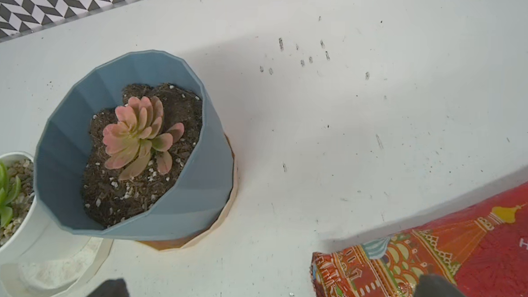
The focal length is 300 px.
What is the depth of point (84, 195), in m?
0.235
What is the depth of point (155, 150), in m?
0.220
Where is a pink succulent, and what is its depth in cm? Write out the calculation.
Position in the image: (133, 138)
Edges: (102, 140), (183, 133)
Size in the image = √((183 − 102)² + (140 − 133)²) = 81 px
Physical size ≈ 5.9 cm
Distance = focal length × physical size ÷ size in the image = 300 × 5.9 ÷ 81 = 21.9 cm
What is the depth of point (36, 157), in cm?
21.5
